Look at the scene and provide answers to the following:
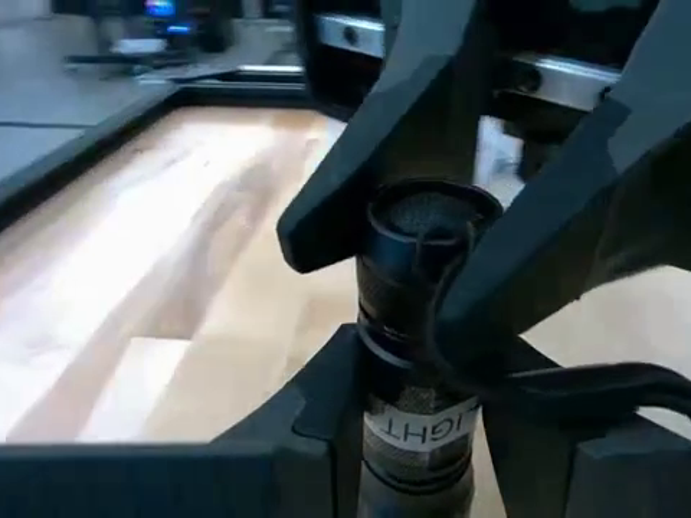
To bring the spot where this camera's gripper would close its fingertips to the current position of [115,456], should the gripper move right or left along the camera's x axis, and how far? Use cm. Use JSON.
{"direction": "left", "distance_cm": 3.5}

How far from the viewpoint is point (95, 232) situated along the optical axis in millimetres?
288

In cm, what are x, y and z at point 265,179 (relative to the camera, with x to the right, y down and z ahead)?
(-5.7, -5.8, 34.5)

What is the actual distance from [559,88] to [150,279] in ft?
0.699

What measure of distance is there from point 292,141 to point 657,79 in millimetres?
358

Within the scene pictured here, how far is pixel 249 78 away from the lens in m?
0.516

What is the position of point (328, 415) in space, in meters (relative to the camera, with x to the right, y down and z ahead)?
(-0.002, 0.022, 0.065)

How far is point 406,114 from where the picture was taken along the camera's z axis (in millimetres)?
89

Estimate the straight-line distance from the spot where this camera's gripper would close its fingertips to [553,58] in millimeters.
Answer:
76

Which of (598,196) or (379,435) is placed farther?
(379,435)

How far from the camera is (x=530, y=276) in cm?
6.7

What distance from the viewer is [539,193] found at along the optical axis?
0.227 ft

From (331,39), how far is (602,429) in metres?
0.136

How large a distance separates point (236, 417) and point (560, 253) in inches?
5.66

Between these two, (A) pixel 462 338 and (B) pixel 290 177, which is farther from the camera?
(B) pixel 290 177

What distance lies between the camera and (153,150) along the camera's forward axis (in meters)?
0.392

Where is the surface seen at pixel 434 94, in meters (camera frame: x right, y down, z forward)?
(0.018, -0.033, 0.093)

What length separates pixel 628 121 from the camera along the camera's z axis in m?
0.068

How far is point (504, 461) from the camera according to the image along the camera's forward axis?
7.8 centimetres

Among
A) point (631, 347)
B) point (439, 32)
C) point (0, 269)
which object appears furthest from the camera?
point (0, 269)

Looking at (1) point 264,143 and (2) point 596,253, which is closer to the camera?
(2) point 596,253

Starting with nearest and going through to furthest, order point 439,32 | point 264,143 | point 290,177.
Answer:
point 439,32, point 290,177, point 264,143

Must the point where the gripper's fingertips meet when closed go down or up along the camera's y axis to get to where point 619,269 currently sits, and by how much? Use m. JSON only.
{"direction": "up", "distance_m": 0.018}

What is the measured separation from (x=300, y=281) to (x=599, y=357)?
0.482 ft

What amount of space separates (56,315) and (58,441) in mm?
75

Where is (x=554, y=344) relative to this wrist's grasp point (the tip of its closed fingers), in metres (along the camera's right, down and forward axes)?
(0.076, 0.018, 0.094)

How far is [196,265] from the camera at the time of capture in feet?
0.850
